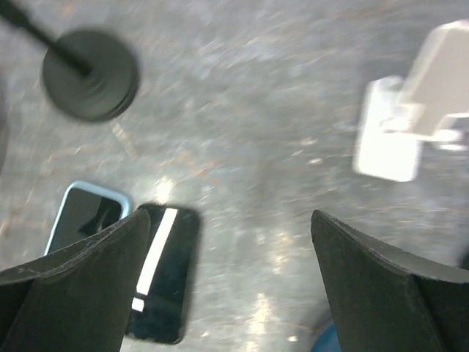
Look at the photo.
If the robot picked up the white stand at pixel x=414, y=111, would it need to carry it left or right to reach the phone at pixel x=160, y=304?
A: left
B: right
A

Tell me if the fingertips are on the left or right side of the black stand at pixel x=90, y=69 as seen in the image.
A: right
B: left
A

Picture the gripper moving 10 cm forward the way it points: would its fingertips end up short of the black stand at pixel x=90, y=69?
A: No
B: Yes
B

